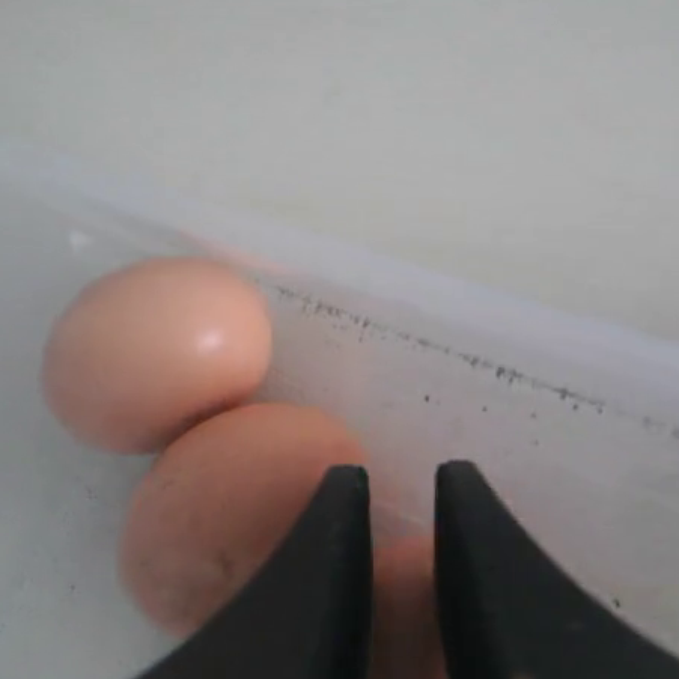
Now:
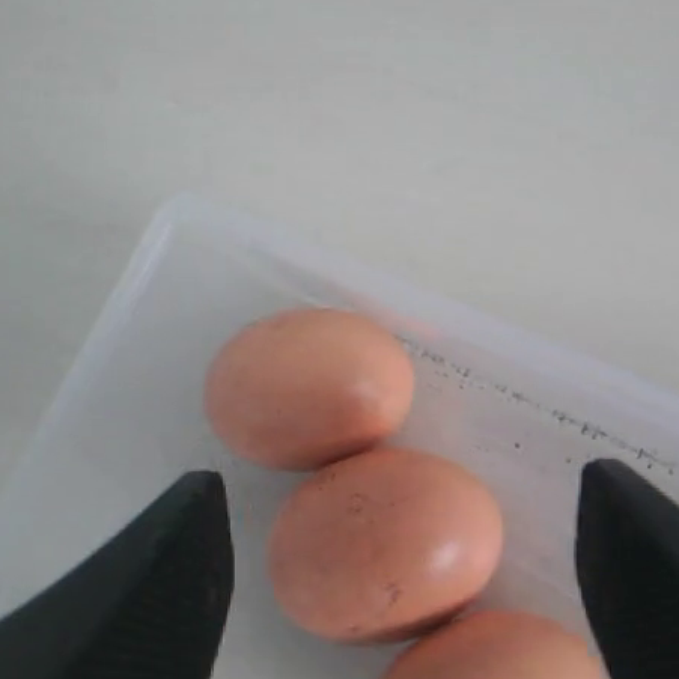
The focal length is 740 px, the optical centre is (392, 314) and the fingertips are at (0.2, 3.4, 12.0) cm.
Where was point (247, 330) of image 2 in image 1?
[86, 291]
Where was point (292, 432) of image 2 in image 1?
[134, 408]
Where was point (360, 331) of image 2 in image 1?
[210, 283]
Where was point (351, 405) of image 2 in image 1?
[197, 370]
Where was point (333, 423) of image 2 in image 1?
[177, 393]
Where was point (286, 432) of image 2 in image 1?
[127, 409]
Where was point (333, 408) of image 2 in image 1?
[176, 376]
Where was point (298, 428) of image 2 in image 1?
[140, 402]
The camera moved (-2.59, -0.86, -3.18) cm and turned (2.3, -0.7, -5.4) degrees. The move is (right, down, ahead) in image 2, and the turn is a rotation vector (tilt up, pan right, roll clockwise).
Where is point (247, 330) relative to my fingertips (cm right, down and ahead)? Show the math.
In image 1: (86, 291)
Lens distortion: small
With the camera's turn undone = (86, 291) rotated by (-2.3, 0.7, 5.4) degrees = (99, 293)
Disparity in x = 99 - 247 = -148 px
Pixels from centre = 99 - 392 = -293 px
Depth = (focal length × move right - pixels from centre × move ahead) / disparity = (740 × (-2.59) - (-293) × (-3.18)) / (-148) = (-1916.6 - 931.74) / (-148) = -2848.34 / (-148) = 19.2 cm
Right of the camera = (x - centre x) × depth / focal length = (247 - 392) × 19.2 / 740 = -3.8 cm
Down from the camera = (y - centre y) × depth / focal length = (330 - 314) × 19.2 / 740 = 0.4 cm
Offset = (right, down, depth) - fingertips = (-3.8, 0.4, 19.2) - (0.2, 3.4, 12.0) = (-4.0, -3.0, 7.2) cm
If I closed now, would that point be between the fingertips? no
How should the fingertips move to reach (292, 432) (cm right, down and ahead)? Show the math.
In image 1: (134, 408)
Lens distortion: small
With the camera's turn undone = (134, 408) rotated by (-2.3, 0.7, 5.4) degrees = (134, 413)
Disparity in x = 134 - 292 = -158 px
Pixels from centre = 134 - 392 = -258 px
Depth = (focal length × move right - pixels from centre × move ahead) / disparity = (740 × (-2.59) - (-258) × (-3.18)) / (-158) = (-1916.6 - 820.44) / (-158) = -2737.04 / (-158) = 17.3 cm
Right of the camera = (x - centre x) × depth / focal length = (292 - 392) × 17.3 / 740 = -2.3 cm
Down from the camera = (y - centre y) × depth / focal length = (432 - 314) × 17.3 / 740 = 2.8 cm
Offset = (right, down, depth) - fingertips = (-2.3, 2.8, 17.3) - (0.2, 3.4, 12.0) = (-2.5, -0.6, 5.3) cm
If I closed now, would that point be between the fingertips? no
